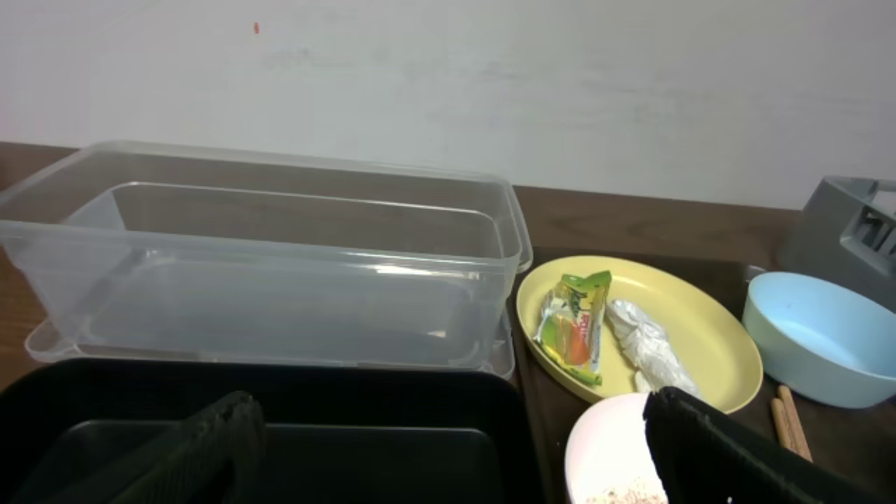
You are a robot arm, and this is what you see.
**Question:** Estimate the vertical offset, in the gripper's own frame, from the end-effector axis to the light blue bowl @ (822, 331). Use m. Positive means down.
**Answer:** 0.156

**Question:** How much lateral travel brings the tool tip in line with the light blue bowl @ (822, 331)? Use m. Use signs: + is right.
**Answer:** 0.316

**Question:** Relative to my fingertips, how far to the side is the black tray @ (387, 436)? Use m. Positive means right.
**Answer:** -0.038

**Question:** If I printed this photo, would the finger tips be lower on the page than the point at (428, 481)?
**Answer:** no

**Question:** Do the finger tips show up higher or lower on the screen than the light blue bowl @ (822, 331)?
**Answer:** lower

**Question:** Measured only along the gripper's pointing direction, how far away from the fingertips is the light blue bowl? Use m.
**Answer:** 0.245

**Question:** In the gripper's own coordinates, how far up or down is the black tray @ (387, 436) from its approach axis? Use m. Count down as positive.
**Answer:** 0.147

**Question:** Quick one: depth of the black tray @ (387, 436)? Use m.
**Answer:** 0.273

